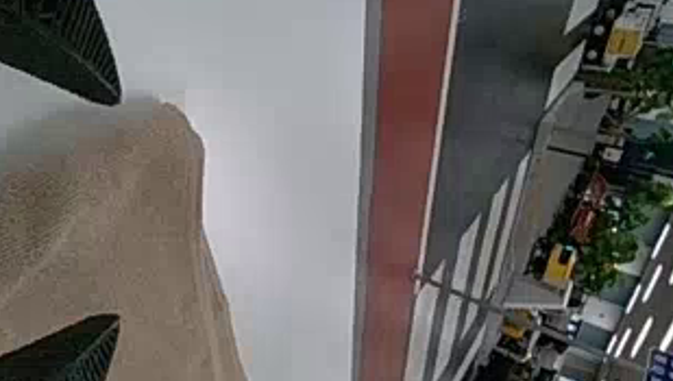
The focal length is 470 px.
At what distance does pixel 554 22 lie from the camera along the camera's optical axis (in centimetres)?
530.1

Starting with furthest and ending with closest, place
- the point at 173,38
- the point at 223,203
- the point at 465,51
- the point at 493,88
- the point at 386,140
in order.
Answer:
the point at 493,88 → the point at 465,51 → the point at 386,140 → the point at 223,203 → the point at 173,38

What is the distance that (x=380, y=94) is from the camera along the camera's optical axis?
7.666 feet

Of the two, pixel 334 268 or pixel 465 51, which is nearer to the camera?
pixel 334 268

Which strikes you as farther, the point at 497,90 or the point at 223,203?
the point at 497,90

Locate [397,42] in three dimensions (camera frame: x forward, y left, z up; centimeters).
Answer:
(234.3, -28.9, 71.6)

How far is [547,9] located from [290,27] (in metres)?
5.206

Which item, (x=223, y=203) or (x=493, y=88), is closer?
(x=223, y=203)

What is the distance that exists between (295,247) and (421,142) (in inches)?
102.06

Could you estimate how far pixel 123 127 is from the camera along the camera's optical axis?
0.920 ft

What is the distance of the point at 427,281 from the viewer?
3.594 meters

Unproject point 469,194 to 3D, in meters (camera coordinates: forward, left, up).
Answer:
(4.401, -1.197, -0.045)

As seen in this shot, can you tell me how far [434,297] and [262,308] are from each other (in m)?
4.187

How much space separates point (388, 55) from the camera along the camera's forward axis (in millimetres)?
2309

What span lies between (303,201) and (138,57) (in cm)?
23.7

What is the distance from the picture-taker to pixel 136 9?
0.901ft

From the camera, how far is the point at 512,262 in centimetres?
772.7

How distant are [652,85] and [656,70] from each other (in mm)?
313

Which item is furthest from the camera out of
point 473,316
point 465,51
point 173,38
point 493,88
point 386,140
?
point 473,316

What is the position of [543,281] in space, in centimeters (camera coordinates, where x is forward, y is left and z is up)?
(741.8, -315.4, -141.3)

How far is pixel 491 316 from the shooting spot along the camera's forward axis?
24.558 feet

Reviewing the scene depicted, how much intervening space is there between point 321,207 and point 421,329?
415.5 cm

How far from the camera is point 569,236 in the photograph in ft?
31.960
